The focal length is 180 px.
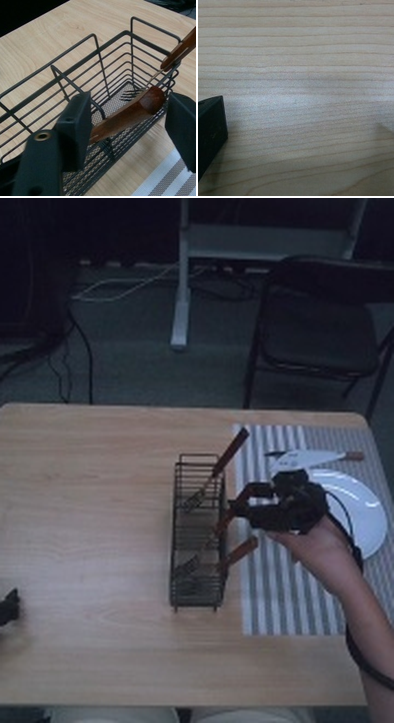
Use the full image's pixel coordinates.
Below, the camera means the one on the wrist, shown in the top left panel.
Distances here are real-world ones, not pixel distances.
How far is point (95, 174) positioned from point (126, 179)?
0.143 ft

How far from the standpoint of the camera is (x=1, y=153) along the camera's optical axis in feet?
0.961

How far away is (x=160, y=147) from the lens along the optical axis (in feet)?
0.824

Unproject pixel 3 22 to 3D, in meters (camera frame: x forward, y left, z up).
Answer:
(0.733, 0.373, 0.301)

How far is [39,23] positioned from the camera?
1.654 feet

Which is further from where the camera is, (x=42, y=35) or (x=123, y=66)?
(x=42, y=35)

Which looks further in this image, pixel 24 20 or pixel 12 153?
pixel 24 20

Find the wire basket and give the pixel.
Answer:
(102, 82)

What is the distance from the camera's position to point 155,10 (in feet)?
1.475

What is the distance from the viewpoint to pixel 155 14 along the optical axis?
442mm

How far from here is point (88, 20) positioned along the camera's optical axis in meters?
0.474

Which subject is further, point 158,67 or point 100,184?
point 158,67

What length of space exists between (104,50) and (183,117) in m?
0.335

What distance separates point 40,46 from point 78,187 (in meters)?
0.342

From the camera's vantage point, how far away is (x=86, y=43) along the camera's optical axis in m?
0.419

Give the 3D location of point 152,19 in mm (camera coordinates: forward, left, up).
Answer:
(429, -135, 193)

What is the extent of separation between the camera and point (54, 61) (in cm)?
17.4

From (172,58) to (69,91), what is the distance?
0.219 metres
